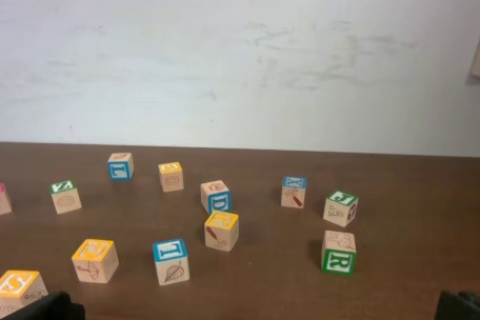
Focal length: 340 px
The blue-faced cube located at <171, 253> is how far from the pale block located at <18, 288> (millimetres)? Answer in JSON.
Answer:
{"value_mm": 130}
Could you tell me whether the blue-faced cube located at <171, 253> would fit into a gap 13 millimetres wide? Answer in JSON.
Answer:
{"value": false}
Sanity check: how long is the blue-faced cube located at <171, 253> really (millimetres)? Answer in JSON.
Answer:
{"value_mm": 42}
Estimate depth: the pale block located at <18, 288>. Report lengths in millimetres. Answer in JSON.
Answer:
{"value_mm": 286}
